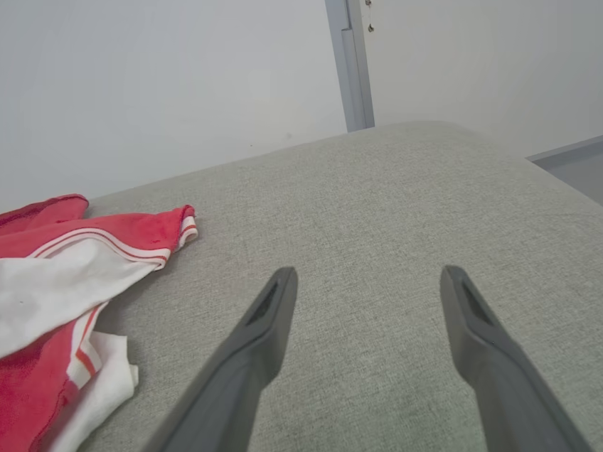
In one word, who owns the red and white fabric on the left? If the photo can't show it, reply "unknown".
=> Unknown
Under 10 inches from the camera, the white wall @ x=119, y=67?
=> No
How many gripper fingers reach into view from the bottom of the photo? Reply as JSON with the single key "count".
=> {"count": 2}
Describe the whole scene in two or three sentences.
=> A wide grey surface with a fabric-like texture stretches across the view, with pale walls behind it. Red and white cloth lies bunched up on the left side. Two dark gripper fingers extend in from the bottom.
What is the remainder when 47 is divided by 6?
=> The remainder is 5
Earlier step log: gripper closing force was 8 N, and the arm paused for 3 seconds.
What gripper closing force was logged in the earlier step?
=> The logged gripper closing force was 8 N.
